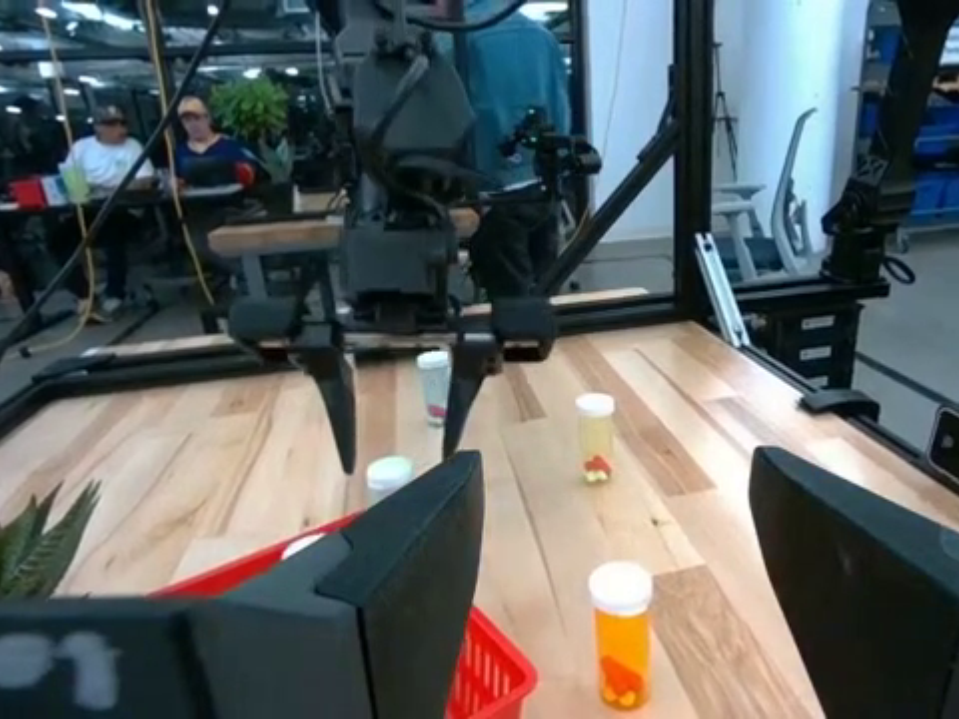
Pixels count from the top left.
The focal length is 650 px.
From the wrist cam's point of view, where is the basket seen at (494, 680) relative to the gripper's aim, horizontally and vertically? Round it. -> 1 inch to the left; 6 inches down
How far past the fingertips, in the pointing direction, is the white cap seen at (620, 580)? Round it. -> 5 inches
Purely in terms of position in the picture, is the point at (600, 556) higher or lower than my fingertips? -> lower
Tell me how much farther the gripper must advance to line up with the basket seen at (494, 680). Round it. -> 4 inches
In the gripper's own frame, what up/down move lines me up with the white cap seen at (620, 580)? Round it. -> 5 inches down
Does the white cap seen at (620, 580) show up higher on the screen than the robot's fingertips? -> no
